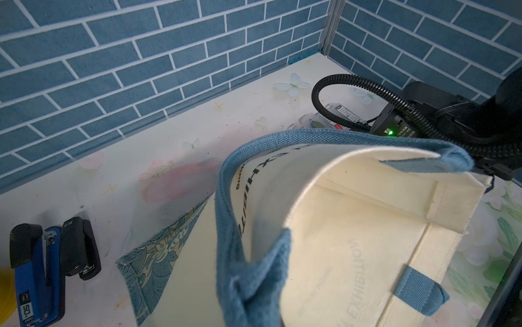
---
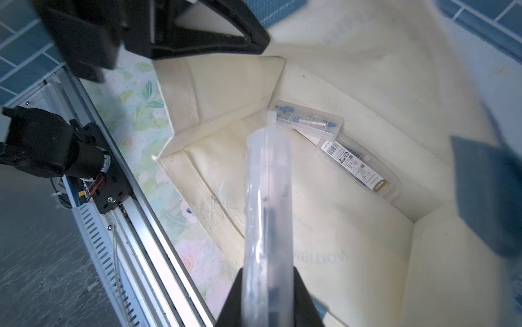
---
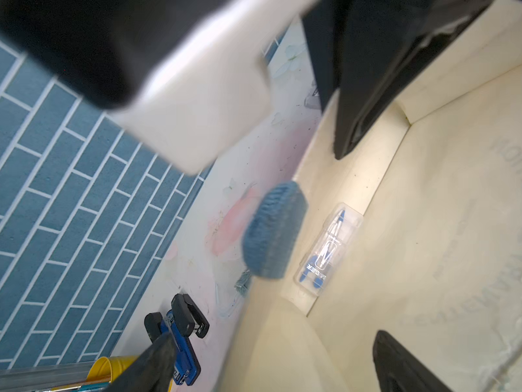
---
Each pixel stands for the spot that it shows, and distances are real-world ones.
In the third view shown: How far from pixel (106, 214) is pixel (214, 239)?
265 mm

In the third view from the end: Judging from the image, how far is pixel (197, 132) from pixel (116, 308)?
368 mm

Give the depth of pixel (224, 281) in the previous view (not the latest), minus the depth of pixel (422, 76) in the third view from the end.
-230 mm

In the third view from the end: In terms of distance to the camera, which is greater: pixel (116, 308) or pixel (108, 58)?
pixel (108, 58)

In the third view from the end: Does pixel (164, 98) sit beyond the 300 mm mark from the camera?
yes

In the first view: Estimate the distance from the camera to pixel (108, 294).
307 mm

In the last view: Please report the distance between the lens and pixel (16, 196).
444 mm

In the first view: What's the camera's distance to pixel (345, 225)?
212 mm

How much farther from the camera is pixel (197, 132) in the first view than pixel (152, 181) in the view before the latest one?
102 mm

